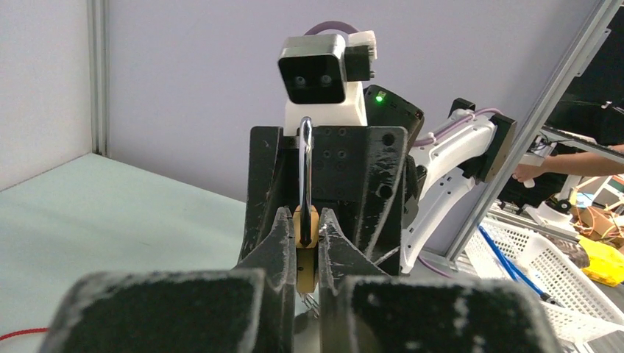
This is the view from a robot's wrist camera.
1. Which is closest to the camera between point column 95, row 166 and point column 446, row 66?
Point column 446, row 66
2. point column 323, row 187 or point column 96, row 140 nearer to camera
Point column 323, row 187
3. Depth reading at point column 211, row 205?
79.1 cm
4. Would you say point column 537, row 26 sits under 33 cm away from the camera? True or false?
False
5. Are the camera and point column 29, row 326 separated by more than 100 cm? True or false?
False
